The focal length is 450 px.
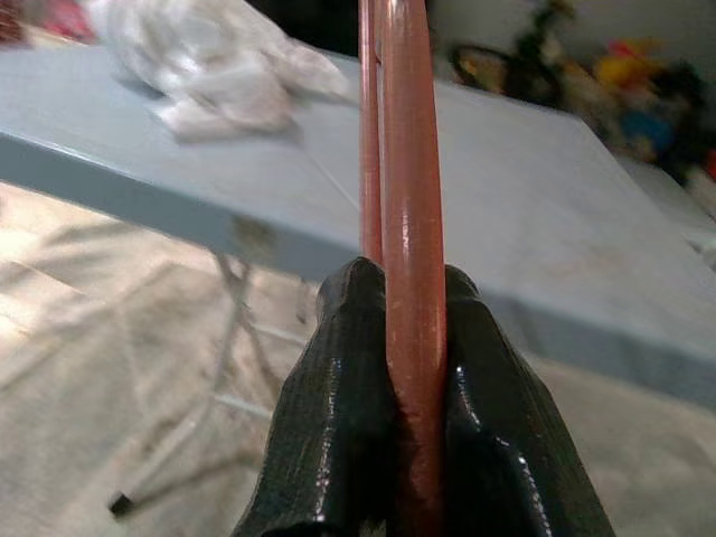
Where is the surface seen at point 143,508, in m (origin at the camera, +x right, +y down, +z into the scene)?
(-0.394, 0.448, 0.834)

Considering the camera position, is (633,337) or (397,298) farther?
(633,337)

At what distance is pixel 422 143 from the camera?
7.8cm

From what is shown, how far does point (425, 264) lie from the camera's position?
2.63 inches

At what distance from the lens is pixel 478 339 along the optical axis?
0.064 metres

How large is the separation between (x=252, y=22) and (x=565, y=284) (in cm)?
46.1

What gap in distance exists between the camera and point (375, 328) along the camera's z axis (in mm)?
66

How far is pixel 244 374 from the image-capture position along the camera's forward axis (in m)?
1.129

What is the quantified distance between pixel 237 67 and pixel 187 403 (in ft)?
2.688

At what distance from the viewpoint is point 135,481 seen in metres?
0.828

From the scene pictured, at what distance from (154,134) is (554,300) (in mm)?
348

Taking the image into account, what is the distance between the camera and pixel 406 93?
82mm

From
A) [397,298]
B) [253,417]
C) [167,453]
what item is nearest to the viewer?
[397,298]

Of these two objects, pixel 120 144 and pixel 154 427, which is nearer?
pixel 120 144

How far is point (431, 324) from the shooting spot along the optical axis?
6.3cm

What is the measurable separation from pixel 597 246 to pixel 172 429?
2.968ft

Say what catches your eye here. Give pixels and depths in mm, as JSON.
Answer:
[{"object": "pink bar", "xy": [408, 224], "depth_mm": 70}]

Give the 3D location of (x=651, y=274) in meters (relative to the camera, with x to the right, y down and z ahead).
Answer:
(0.248, 0.009, 0.385)
